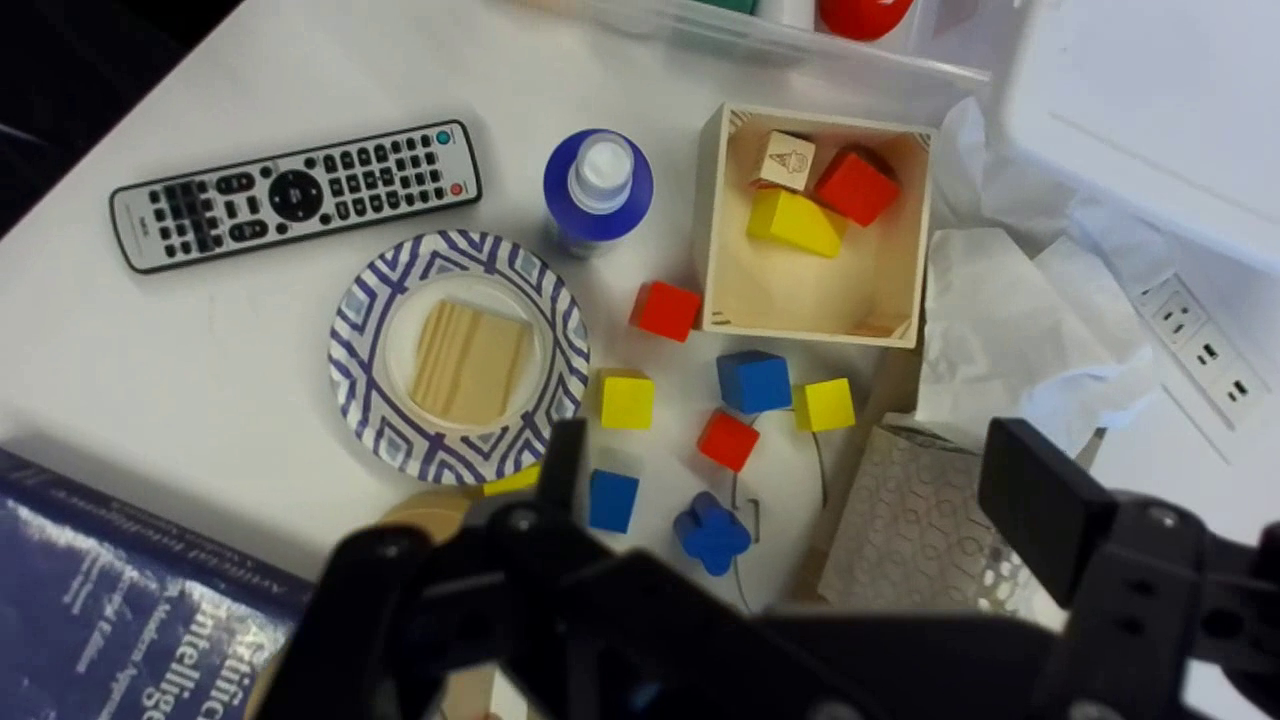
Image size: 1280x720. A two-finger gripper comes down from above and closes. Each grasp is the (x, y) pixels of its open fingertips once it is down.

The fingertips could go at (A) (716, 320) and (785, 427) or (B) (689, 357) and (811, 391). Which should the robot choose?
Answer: B

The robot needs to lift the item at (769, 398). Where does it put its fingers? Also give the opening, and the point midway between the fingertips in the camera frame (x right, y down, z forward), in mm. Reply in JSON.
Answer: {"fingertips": [[705, 389], [796, 380]], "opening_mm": 60, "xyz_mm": [67, 15, 470]}

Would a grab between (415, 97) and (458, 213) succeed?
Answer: No

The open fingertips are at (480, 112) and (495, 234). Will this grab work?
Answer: No

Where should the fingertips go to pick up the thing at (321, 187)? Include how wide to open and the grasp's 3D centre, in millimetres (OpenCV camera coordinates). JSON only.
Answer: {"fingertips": [[284, 138], [318, 257]], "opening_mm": 71, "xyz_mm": [-206, -98, 439]}

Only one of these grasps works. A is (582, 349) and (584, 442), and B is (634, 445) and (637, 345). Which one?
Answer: B

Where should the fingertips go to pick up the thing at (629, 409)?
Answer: [[581, 396], [662, 395]]

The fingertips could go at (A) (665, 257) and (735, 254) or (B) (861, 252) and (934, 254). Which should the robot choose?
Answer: B

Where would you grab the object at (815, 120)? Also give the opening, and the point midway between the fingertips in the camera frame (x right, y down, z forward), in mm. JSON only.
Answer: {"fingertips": [[754, 99], [754, 196]], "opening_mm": 60, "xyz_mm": [68, -135, 462]}

